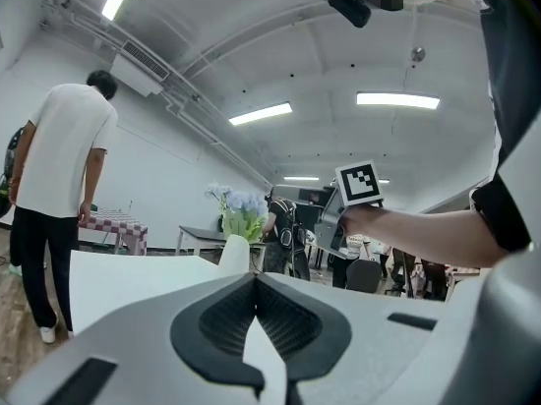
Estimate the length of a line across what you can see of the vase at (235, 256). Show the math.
Real span ≈ 6.2 cm
Edges: (221, 256), (249, 256)
Apparent span = 249 − 221 = 28 px
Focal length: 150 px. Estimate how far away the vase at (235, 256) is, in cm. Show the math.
Distance from the camera = focal length × real span / apparent span = 150 × 6.2 / 28 = 33.2 cm
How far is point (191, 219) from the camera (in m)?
3.511
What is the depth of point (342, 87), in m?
2.047
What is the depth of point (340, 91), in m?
2.140
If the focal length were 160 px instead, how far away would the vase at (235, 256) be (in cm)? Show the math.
Distance from the camera = focal length × real span / apparent span = 160 × 6.2 / 28 = 35.4 cm
